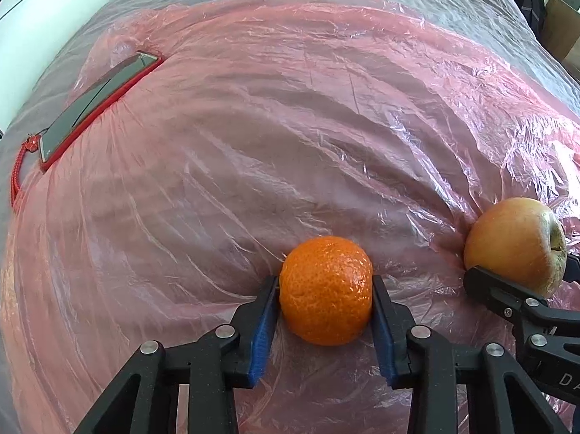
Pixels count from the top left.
Q1. Can I get the width of the tangerine at x=325, y=277?
(A) 3.5 cm
(B) 7.5 cm
(C) 16.3 cm
A1. (A)

Q2. What's the depth to the pink plastic sheet at x=292, y=117?
(A) 8.9 cm
(B) 13.9 cm
A2. (B)

Q3. Determine the distance from the pink plastic sheet at x=292, y=117 to the tangerine at x=325, y=277.
(A) 9.3 cm
(B) 14.2 cm
A3. (A)

